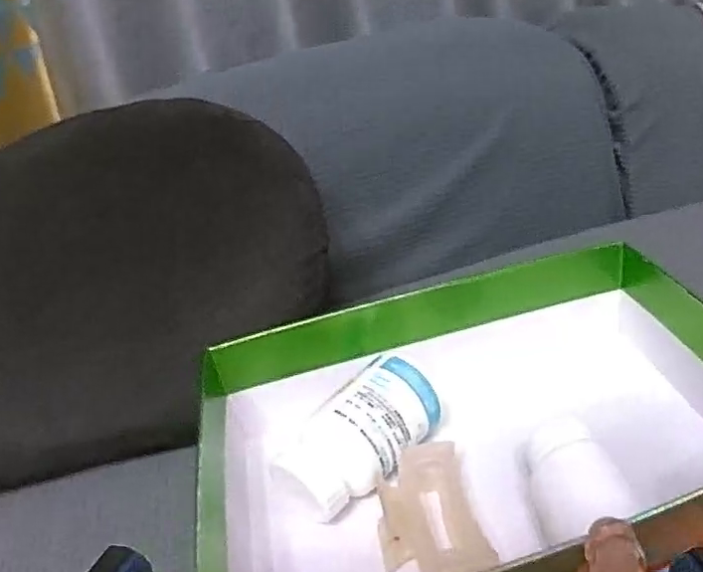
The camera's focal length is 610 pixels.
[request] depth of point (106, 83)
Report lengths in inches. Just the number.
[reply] 35
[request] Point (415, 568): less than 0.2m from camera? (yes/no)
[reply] No.
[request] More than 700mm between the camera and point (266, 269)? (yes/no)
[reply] No.
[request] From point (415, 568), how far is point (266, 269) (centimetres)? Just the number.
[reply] 20
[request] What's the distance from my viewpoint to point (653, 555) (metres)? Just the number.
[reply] 0.20
